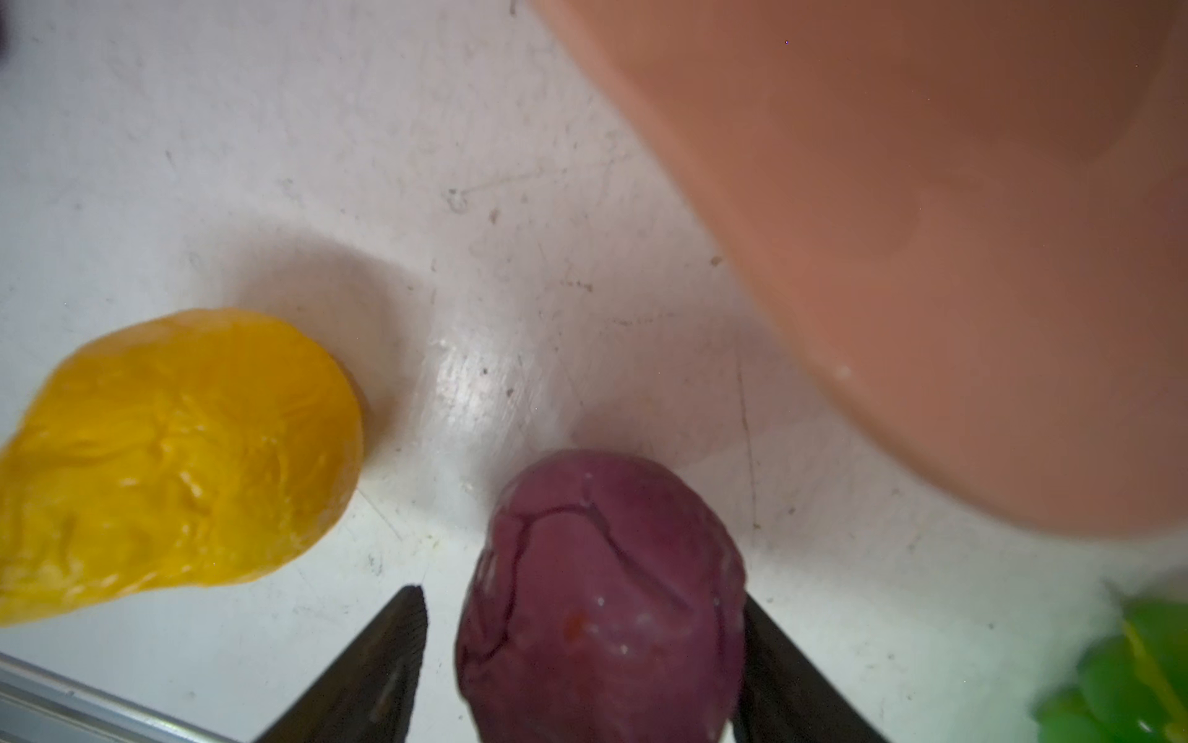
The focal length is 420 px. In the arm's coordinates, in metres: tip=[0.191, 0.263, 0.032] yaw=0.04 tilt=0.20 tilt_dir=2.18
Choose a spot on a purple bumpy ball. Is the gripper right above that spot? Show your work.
Purple bumpy ball: at (604, 598)
Going straight down, the gripper lands at: (576, 539)
Error right in the image ≈ 0.008 m
Error up in the image ≈ 0.026 m (measured parallel to the ground, though from here the point appears below the landing spot)
Image right, in the arm's axes = (cos(yaw), sin(yaw)) = (cos(0.04), sin(0.04)) = (0.999, 0.040)
Image up, in the arm's axes = (-sin(yaw), cos(yaw)) = (-0.040, 0.999)
Move = error right · image right + error up · image up = 0.008 · (0.999, 0.040) + 0.026 · (-0.040, 0.999) = (0.007, 0.026) m
Goal = tip + move = (0.191, 0.263) + (0.007, 0.026) = (0.198, 0.289) m
Distance to move = √(0.007² + 0.026²) = 0.027 m
Lined up (within 0.02 m)? 0.027 ≥ 0.02, so no
